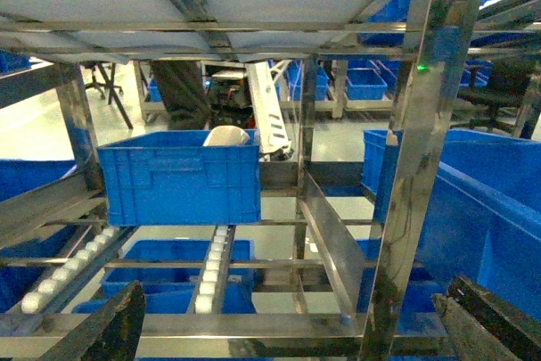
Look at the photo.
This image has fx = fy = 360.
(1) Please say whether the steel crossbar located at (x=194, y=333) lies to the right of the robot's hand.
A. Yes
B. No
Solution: B
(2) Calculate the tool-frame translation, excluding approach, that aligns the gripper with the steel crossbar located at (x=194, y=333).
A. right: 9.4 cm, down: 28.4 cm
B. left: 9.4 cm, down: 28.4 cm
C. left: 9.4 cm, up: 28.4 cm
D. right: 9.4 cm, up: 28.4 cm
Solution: B
